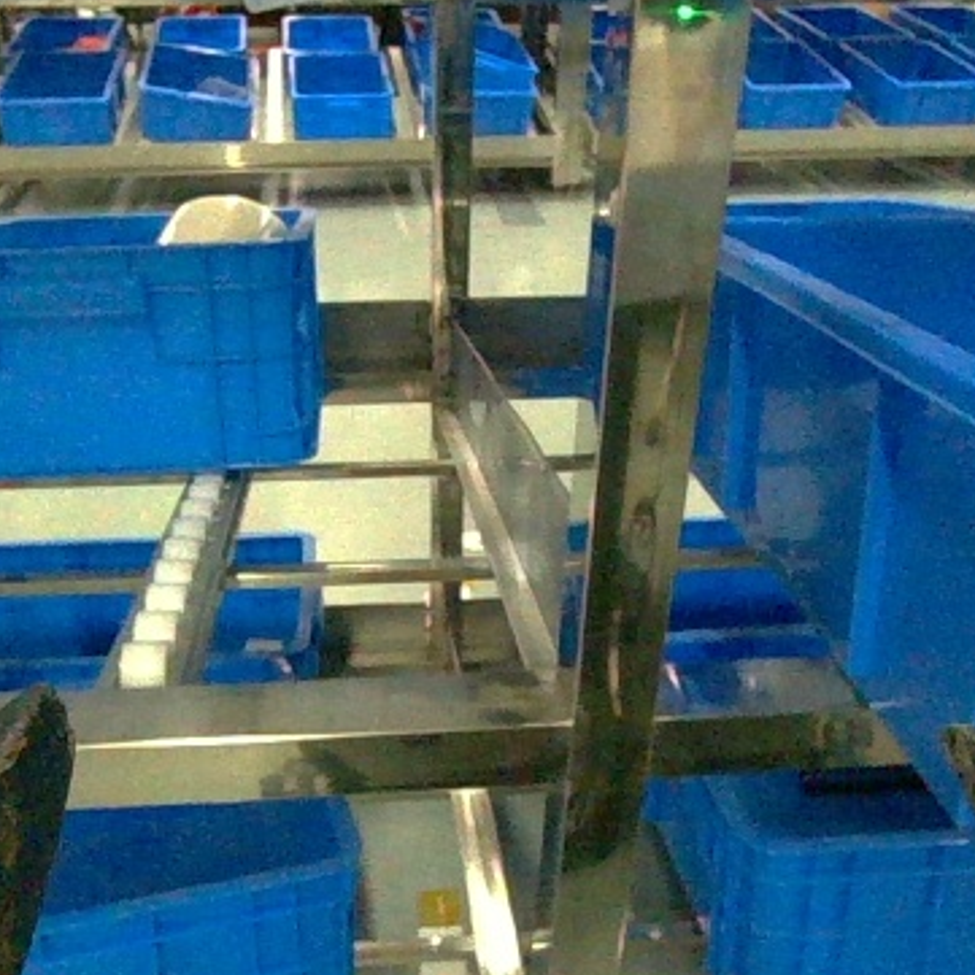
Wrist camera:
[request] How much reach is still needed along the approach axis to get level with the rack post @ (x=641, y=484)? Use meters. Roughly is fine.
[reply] 0.29 m.
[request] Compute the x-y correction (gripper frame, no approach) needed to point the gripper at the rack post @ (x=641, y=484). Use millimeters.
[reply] It's 71 mm right and 148 mm down in the gripper's frame.
